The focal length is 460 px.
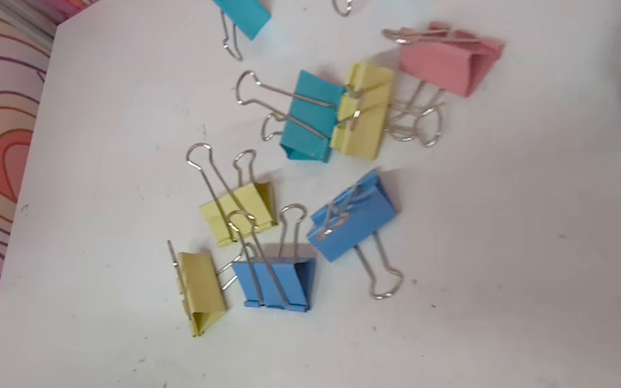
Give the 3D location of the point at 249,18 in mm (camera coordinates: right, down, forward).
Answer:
(-50, -129, 404)

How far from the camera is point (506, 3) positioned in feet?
0.959

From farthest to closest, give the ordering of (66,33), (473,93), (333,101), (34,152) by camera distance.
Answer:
(66,33) → (34,152) → (333,101) → (473,93)

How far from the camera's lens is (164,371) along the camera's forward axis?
34.0 cm

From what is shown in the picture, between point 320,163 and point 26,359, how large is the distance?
36.1 cm

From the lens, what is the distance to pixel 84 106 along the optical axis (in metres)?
0.542

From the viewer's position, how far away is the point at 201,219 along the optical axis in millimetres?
374

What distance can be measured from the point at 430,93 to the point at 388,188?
0.061 meters

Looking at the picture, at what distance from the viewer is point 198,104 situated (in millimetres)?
428

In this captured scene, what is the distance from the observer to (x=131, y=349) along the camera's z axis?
36.8 centimetres

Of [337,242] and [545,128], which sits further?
[337,242]

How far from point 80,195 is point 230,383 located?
28.5 centimetres

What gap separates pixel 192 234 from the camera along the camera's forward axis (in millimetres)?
374

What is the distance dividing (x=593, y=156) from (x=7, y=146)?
2.146ft

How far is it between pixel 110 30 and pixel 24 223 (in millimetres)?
230

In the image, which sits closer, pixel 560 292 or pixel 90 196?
pixel 560 292

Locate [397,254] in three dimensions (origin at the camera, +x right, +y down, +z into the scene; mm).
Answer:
(52, 35, 271)

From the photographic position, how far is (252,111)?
0.384 m

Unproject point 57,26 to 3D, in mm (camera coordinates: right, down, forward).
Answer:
(-345, -205, 673)

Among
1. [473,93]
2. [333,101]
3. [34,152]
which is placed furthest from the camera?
[34,152]

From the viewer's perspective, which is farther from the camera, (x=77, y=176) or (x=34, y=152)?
(x=34, y=152)

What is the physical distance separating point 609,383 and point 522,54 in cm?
17.2

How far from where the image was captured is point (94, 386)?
0.376 metres
